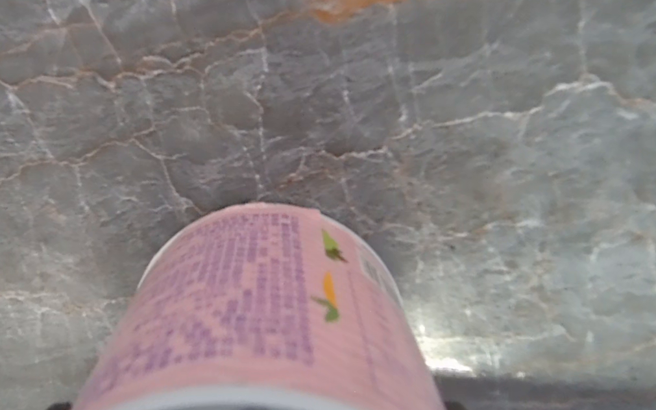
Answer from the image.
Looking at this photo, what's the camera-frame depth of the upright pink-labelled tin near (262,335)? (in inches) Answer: 2.6 in
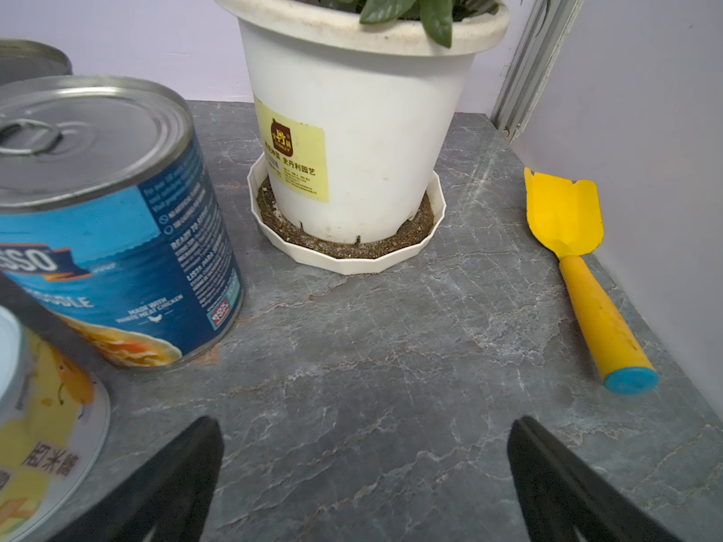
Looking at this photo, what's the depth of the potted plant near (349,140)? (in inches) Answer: 6.6 in
